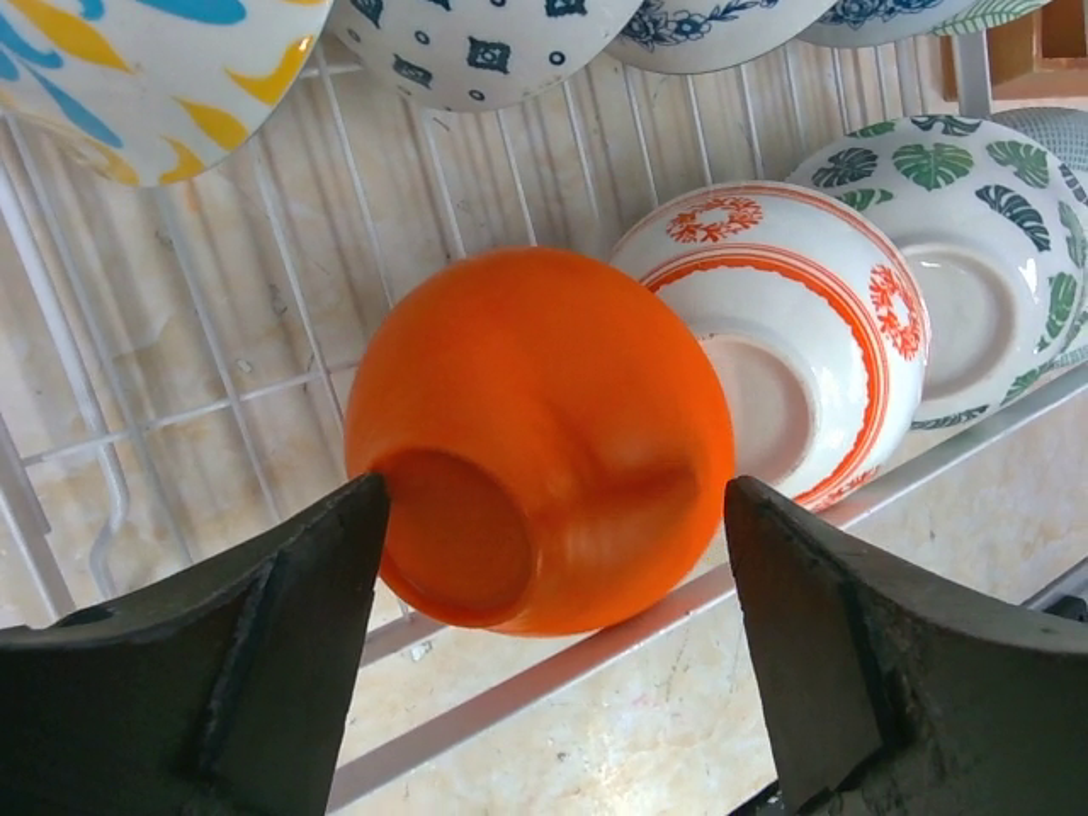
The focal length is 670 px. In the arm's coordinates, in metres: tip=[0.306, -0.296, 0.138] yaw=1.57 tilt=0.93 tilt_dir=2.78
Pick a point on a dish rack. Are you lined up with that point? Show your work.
Dish rack: at (277, 255)
Where the gripper would land if lowered straight down: (556, 494)
Error right in the image ≈ -0.054 m
Error up in the image ≈ 0.073 m
Image right, in the arm's axes = (cos(yaw), sin(yaw)) = (cos(1.57), sin(1.57)) = (0.001, 1.000)
Image up, in the arm's axes = (-sin(yaw), cos(yaw)) = (-1.000, 0.001)
Move = error right × image right + error up × image up = -0.054 × (0.001, 1.000) + 0.073 × (-1.000, 0.001) = (-0.073, -0.054) m
New position = tip + move = (0.306, -0.296) + (-0.073, -0.054) = (0.233, -0.350) m
Distance to move = √((-0.073)² + (-0.054)²) = 0.091 m
Lined up (within 0.02 m)? 0.091 ≥ 0.02, so no
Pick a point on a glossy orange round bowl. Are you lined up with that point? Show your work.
Glossy orange round bowl: at (538, 412)
Where the gripper would land if lowered straight down: (556, 494)
Error right in the image ≈ -0.006 m
Error up in the image ≈ 0.019 m
Image right, in the arm's axes = (cos(yaw), sin(yaw)) = (cos(1.57), sin(1.57)) = (0.001, 1.000)
Image up, in the arm's axes = (-sin(yaw), cos(yaw)) = (-1.000, 0.001)
Move = error right × image right + error up × image up = -0.006 × (0.001, 1.000) + 0.019 × (-1.000, 0.001) = (-0.019, -0.006) m
New position = tip + move = (0.306, -0.296) + (-0.019, -0.006) = (0.287, -0.302) m
Distance to move = √((-0.019)² + (-0.006)²) = 0.01992 m
Lined up (within 0.02 m)? 0.01992 < 0.02, so yes
